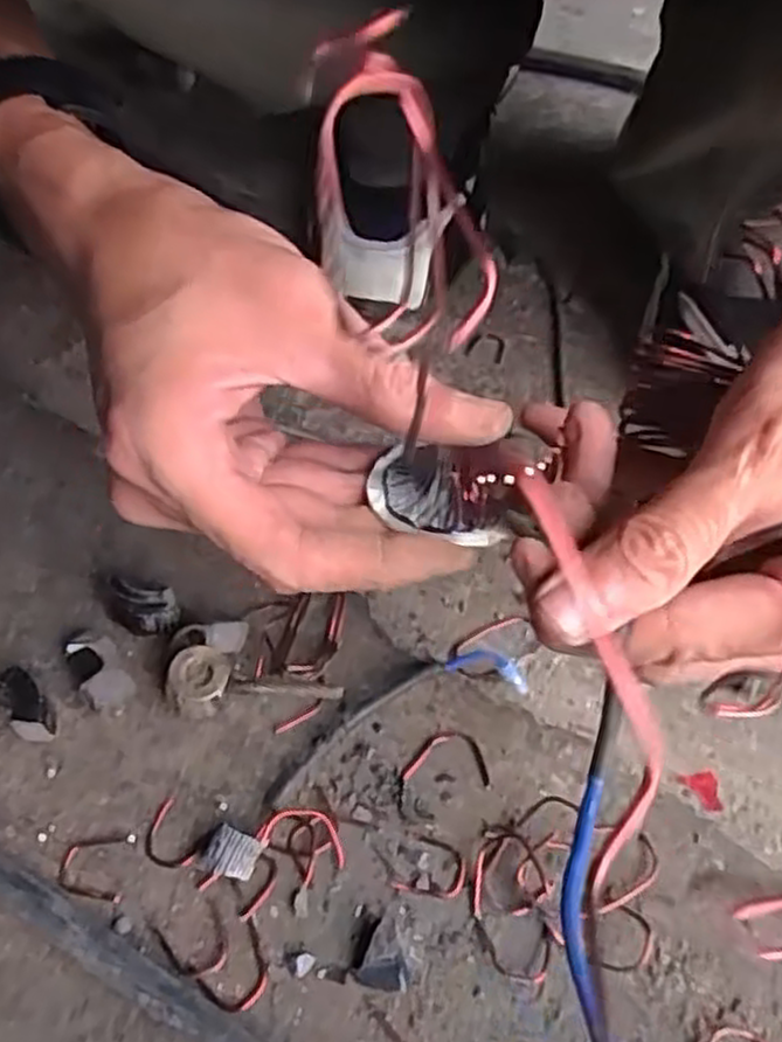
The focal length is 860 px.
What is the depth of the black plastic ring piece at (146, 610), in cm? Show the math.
Edges: (100, 597), (181, 616)
Physical size ≈ 3.1 cm
Size in the image = √((181 - 100)² + (616 - 597)²) = 83 px
Depth = focal length · physical size / size in the image = 860 · 3.1 / 83 = 32.1 cm
